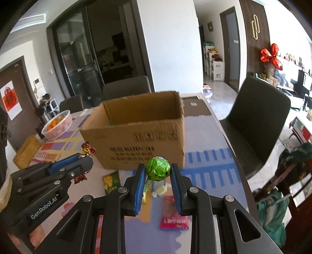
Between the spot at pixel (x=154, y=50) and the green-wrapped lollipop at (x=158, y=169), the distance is 135.2cm.
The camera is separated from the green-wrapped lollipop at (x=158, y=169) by 10.6cm.
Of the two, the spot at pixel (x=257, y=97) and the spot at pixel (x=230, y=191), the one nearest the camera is the spot at pixel (x=230, y=191).
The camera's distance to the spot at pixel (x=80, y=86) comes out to 154.3cm.
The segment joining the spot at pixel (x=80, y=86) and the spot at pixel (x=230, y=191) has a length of 213.9cm.
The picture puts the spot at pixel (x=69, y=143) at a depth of 46.7cm.
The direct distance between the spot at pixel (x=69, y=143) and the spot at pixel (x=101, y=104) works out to 31.9cm.
